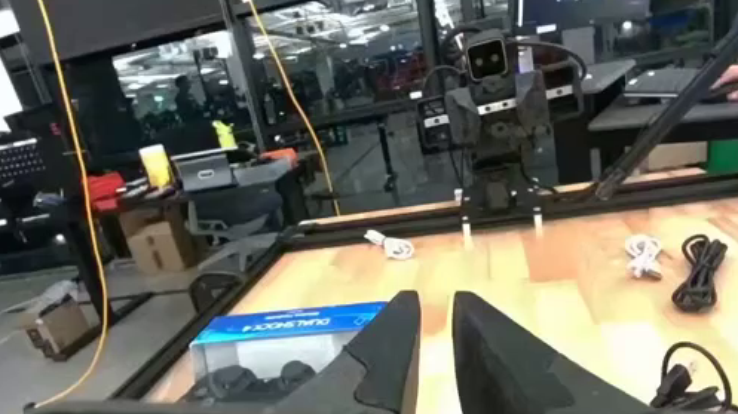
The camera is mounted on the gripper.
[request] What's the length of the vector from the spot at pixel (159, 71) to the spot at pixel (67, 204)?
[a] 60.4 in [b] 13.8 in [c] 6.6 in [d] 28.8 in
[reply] [a]
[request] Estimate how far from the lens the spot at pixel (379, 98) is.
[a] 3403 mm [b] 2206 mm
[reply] [a]
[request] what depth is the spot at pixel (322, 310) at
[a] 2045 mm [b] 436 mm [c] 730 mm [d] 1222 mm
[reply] [b]
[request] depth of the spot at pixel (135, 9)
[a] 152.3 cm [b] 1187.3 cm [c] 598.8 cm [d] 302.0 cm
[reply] [d]
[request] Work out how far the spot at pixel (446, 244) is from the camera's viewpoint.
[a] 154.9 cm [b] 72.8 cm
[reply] [b]
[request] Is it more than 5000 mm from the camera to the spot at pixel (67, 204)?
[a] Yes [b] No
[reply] [b]
